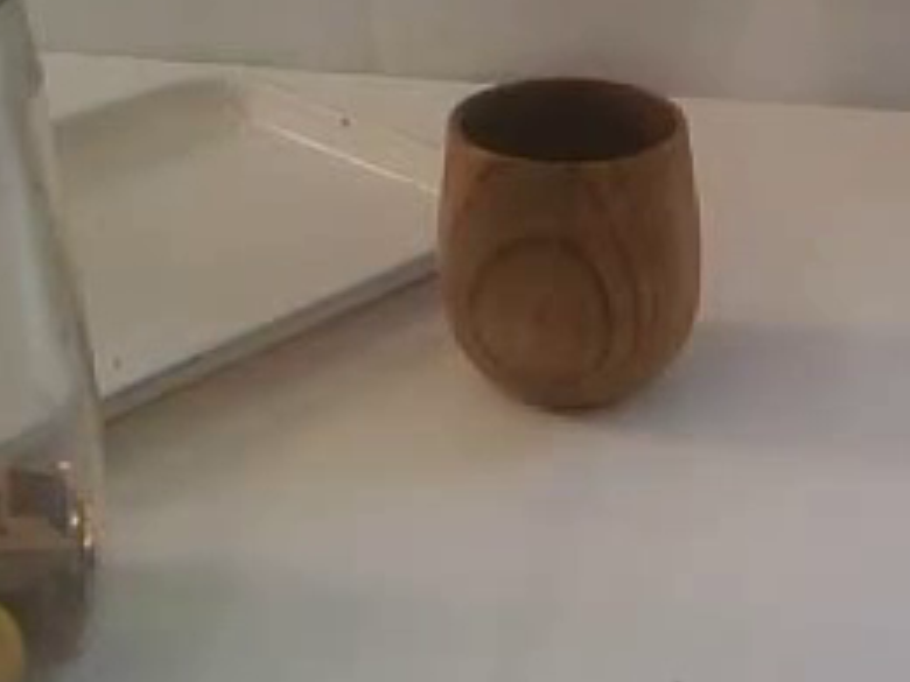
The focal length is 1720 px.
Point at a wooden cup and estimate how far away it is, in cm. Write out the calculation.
Location: (572, 204)
Endpoints: (439, 243), (698, 243)
Apparent span = 698 - 439 = 259 px
True span ≈ 7.3 cm
Distance from the camera = focal length × true span / apparent span = 1720 × 7.3 / 259 = 48.5 cm
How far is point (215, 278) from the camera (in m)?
0.564
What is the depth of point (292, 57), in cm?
72.4
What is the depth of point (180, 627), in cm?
41.3
